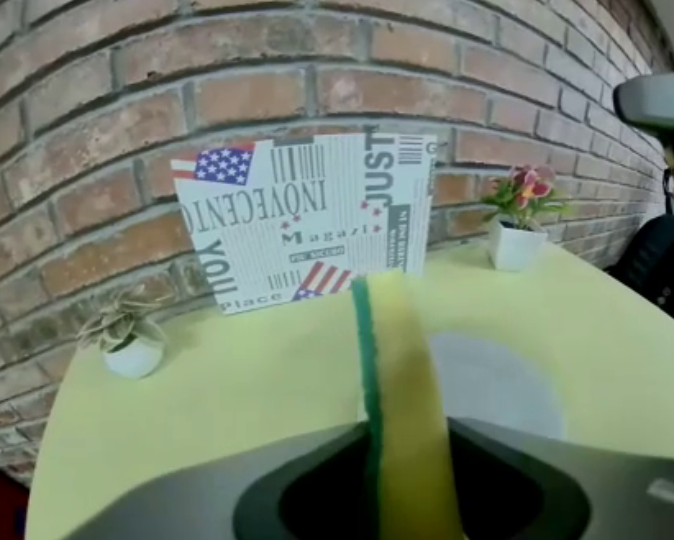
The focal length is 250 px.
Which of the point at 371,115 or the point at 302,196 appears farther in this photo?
the point at 371,115

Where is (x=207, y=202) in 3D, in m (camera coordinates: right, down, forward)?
(-0.120, -0.063, 0.225)

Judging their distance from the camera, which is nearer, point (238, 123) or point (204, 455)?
point (204, 455)

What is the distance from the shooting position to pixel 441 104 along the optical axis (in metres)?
0.270

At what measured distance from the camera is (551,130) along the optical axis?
1.047ft

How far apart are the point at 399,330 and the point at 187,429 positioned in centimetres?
19.2

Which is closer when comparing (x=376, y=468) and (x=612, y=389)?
(x=376, y=468)

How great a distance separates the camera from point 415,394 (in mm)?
94

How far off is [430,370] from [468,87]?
35.6cm

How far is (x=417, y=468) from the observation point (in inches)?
3.14

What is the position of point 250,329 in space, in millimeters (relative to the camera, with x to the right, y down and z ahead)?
(-95, 61, 264)

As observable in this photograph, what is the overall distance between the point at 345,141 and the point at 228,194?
0.114 metres

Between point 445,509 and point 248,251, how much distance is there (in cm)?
25.7

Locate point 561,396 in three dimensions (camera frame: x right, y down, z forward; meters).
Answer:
(0.183, 0.103, 0.134)

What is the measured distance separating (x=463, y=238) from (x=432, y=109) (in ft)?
0.689

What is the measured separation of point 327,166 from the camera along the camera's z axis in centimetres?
23.0

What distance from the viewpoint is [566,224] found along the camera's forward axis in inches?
18.01

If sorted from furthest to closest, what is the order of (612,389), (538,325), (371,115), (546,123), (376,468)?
(546,123)
(371,115)
(538,325)
(612,389)
(376,468)

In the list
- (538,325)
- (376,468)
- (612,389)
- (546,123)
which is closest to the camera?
(376,468)

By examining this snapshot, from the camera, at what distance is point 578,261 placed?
30.0 centimetres

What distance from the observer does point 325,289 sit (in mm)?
294

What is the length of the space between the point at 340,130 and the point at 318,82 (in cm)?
5.5

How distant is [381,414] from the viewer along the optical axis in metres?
0.095
